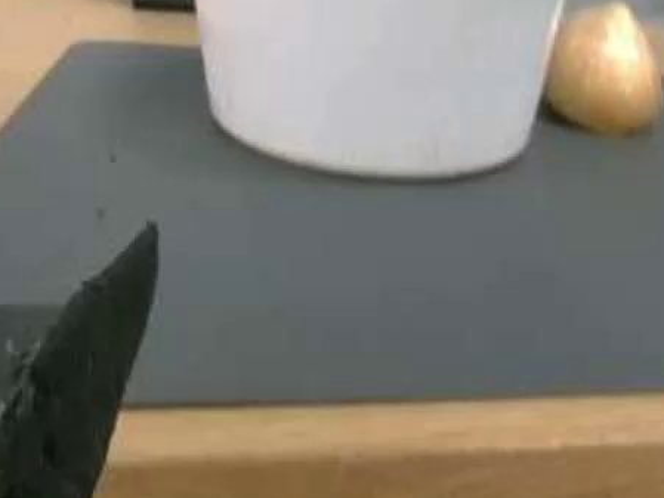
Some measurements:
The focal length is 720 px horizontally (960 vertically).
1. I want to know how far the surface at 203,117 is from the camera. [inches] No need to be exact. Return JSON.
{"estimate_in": 17}
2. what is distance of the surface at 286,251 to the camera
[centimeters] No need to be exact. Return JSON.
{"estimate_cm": 30}
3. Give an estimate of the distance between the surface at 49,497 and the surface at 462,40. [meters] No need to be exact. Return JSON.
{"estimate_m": 0.28}
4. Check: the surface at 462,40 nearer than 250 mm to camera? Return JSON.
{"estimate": false}
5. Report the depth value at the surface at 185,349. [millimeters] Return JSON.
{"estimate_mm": 239}
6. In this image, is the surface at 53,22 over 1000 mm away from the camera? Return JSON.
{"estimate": false}
